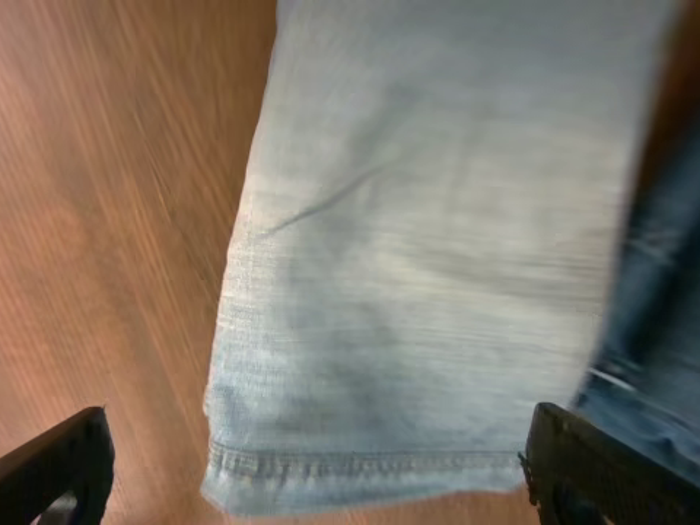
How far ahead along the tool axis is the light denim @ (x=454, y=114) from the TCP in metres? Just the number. 0.094
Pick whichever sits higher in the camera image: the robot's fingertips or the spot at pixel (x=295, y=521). the robot's fingertips
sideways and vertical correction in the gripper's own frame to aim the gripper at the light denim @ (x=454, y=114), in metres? 0.045 right, 0.047 up
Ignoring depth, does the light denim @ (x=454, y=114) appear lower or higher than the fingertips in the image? higher
